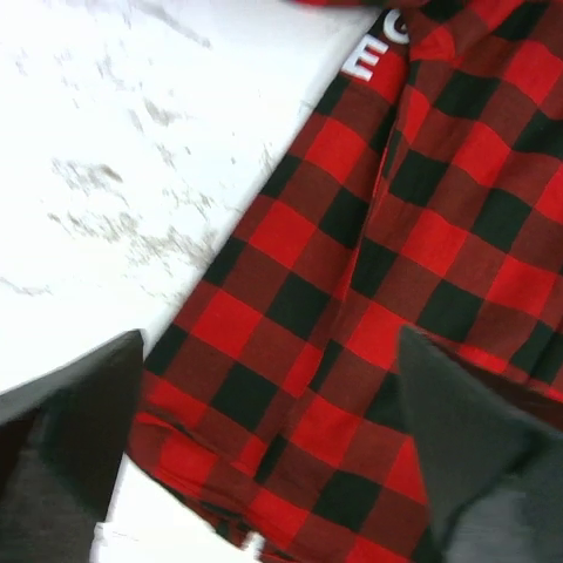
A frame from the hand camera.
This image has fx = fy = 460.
the flannel shirt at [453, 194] forward distance from tips along the approach axis: 0.20 m
the flannel shirt left or right of hand: right
